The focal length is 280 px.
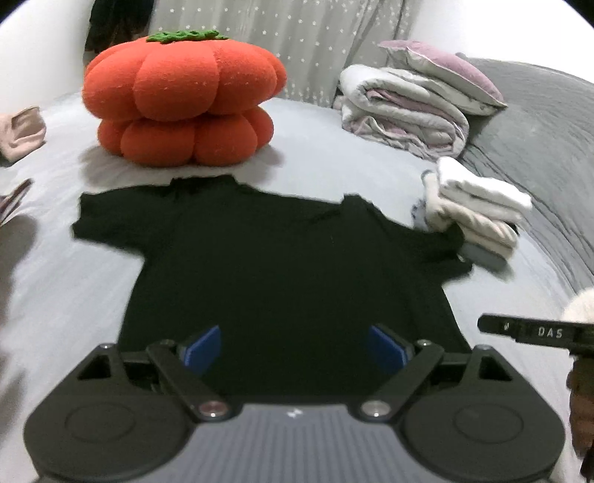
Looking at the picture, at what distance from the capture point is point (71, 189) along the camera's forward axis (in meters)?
0.299

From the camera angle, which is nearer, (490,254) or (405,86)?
(490,254)

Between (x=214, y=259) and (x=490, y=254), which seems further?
(x=490, y=254)

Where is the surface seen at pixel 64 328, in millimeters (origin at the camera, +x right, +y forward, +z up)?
(-186, 162, -55)

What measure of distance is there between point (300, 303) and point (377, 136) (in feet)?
2.690

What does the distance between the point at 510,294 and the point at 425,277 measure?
0.661ft

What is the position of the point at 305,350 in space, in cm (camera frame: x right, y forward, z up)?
(0.9, 20.7, -6.9)

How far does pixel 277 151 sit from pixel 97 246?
0.417 m

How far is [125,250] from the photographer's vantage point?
0.805ft

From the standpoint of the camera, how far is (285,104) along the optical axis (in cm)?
106.6

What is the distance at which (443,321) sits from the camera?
0.859 feet

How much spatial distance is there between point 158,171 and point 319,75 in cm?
198.4

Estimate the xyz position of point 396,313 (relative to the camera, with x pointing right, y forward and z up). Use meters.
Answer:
(0.100, 0.257, -0.051)

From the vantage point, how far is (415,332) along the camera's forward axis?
0.794ft

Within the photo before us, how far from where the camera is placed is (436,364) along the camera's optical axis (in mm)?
78

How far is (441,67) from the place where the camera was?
0.670 metres

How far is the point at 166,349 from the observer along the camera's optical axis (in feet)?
0.286

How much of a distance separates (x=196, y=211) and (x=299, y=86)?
2059 millimetres

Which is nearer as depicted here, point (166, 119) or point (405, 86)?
point (166, 119)

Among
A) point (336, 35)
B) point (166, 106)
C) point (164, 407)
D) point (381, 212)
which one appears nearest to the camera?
point (164, 407)

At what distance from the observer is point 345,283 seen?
27.4 cm

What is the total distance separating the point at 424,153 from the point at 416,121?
0.391 ft

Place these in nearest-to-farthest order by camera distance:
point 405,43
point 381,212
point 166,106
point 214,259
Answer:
1. point 214,259
2. point 166,106
3. point 381,212
4. point 405,43
